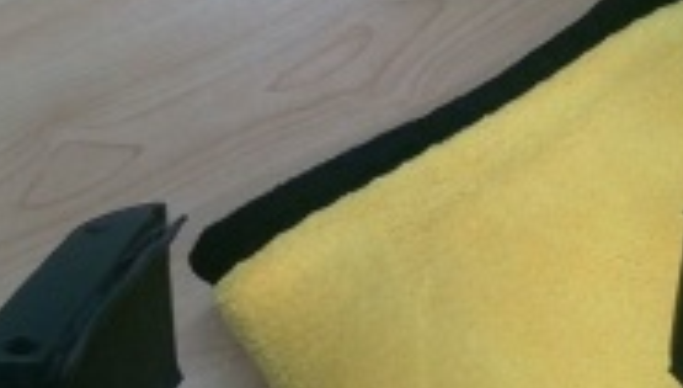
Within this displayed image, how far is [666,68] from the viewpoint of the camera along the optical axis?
0.211 metres

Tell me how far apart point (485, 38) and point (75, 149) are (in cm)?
11.7

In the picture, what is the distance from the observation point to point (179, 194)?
0.196 m

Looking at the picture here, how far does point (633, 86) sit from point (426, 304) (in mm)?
87

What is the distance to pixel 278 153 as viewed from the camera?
204 millimetres

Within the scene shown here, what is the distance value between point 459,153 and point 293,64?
0.057m

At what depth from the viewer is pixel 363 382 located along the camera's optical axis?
15.5 cm

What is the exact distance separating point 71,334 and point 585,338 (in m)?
0.132

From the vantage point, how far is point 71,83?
0.210 m

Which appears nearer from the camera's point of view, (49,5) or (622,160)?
(622,160)

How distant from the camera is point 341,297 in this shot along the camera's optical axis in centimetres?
16.1

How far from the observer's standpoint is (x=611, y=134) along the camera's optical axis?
0.202 meters

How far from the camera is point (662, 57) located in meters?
0.212

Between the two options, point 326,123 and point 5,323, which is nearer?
point 5,323

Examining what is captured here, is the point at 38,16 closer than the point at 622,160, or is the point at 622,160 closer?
the point at 622,160

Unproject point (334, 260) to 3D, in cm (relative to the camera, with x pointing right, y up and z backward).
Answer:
(-0.1, -1.4, -16.4)

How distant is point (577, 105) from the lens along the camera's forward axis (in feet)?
0.668

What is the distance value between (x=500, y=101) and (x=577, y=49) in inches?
1.14

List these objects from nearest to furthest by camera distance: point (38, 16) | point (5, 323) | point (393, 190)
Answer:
point (5, 323)
point (393, 190)
point (38, 16)

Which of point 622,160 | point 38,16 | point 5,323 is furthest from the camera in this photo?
point 38,16

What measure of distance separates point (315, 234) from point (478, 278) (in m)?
0.038

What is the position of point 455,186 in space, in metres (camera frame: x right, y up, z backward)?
(0.026, 0.002, -0.185)

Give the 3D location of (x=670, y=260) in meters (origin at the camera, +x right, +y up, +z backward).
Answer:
(0.078, -0.016, -0.189)
